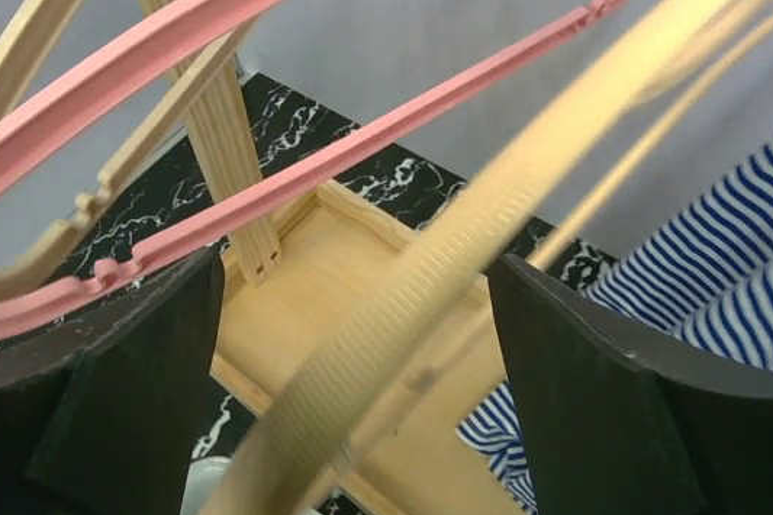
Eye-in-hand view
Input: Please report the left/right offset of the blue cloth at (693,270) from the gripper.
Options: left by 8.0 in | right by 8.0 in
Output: right by 8.0 in
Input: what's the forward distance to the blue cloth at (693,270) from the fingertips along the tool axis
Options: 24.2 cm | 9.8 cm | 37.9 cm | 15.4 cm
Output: 9.8 cm
